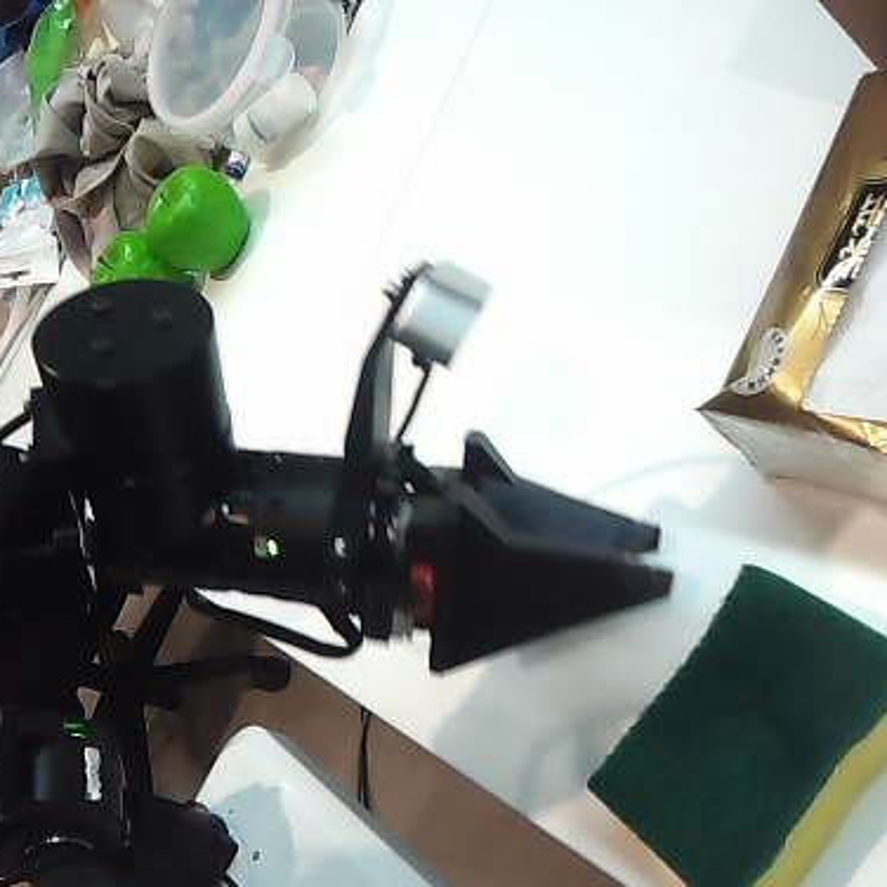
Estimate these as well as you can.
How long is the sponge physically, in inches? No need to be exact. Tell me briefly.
About 4 inches.

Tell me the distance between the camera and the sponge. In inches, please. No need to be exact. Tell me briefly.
I'd say 14 inches.

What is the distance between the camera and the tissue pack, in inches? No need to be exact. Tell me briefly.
Roughly 13 inches from the viewpoint.

